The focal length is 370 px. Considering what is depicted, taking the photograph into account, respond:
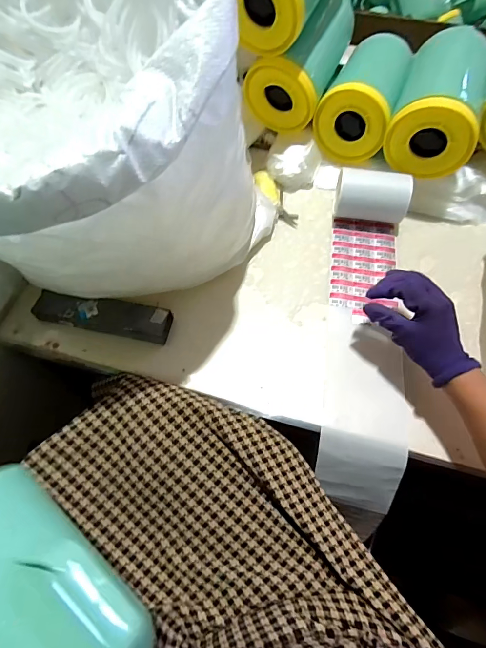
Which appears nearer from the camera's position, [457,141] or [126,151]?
[126,151]

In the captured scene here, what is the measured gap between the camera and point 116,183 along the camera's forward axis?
0.280 metres

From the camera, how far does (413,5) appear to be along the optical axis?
45.26 inches

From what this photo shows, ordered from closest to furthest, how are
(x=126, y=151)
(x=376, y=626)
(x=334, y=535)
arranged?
(x=126, y=151)
(x=376, y=626)
(x=334, y=535)

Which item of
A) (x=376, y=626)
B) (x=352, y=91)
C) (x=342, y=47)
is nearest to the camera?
(x=376, y=626)

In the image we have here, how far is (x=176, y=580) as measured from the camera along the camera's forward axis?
0.414 m

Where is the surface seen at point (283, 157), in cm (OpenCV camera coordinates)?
(7.3, -30.3, 67.4)

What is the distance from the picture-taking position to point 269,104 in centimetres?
66.2

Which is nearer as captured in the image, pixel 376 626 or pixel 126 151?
pixel 126 151

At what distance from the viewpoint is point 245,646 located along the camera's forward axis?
0.348 m

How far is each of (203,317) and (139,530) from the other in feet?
0.954

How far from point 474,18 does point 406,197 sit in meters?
1.258

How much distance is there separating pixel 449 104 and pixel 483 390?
406 millimetres

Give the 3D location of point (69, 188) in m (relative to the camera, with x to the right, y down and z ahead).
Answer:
(-0.123, -0.096, 0.263)

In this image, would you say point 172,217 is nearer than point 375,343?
Yes

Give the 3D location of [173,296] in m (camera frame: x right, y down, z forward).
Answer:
(-0.108, -0.043, 0.579)

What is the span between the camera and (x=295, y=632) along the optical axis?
35.1 centimetres

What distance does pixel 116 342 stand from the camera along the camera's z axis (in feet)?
1.768

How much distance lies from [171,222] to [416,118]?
1.439 ft

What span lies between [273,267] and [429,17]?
121.1 centimetres

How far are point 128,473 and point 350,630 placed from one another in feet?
0.925

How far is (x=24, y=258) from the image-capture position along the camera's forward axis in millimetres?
385

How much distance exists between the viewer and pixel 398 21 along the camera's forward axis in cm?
114.9
